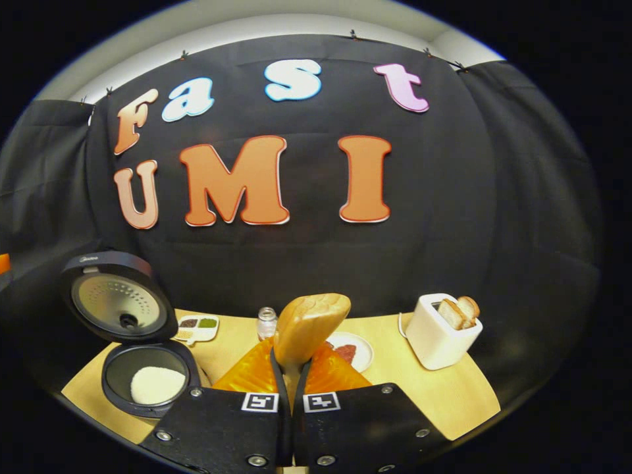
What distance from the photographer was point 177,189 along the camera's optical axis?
59.6 cm

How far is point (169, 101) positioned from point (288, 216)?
72.1 cm

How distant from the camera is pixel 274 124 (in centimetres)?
56.3

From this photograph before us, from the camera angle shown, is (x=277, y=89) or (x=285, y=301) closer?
(x=277, y=89)

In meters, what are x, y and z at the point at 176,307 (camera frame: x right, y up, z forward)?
(-0.623, -0.364, 0.752)

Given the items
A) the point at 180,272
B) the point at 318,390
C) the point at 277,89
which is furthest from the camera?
the point at 180,272

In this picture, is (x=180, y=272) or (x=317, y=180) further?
(x=180, y=272)

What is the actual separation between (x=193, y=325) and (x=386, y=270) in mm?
711

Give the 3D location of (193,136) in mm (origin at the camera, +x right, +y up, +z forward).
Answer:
(-400, 395, 549)

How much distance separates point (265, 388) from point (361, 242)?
2.081ft

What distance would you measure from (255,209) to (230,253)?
196 mm

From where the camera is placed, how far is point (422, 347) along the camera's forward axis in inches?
16.96

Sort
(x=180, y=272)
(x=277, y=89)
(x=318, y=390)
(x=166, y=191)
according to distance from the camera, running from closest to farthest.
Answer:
(x=318, y=390)
(x=277, y=89)
(x=166, y=191)
(x=180, y=272)

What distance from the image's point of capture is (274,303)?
2.400 ft

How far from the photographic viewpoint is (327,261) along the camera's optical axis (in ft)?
2.271

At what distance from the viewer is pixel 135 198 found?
610mm

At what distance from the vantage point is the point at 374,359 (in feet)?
1.524

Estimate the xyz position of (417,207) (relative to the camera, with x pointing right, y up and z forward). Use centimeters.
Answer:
(34.8, 11.2, 65.2)

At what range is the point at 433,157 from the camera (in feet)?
1.991

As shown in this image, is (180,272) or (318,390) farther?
(180,272)

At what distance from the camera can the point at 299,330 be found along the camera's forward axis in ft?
0.303

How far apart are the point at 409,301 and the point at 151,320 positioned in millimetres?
834

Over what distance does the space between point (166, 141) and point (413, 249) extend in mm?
990
